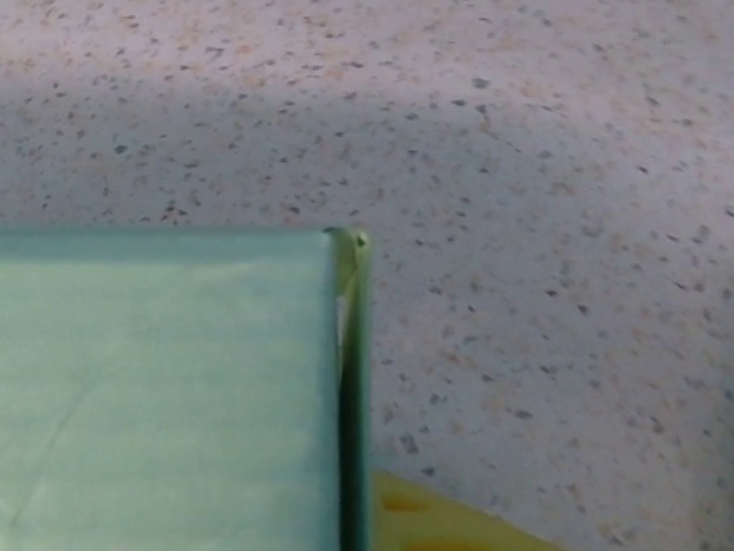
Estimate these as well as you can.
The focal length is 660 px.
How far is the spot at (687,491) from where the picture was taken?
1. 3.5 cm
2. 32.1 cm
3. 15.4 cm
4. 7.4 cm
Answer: 3
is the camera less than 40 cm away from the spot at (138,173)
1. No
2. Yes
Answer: 2
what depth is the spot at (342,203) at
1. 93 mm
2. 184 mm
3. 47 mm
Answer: 2
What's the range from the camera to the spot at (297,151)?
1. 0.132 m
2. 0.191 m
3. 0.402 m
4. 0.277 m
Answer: 2
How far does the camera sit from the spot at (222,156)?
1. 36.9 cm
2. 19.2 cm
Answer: 2
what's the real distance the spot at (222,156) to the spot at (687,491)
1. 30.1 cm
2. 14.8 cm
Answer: 2
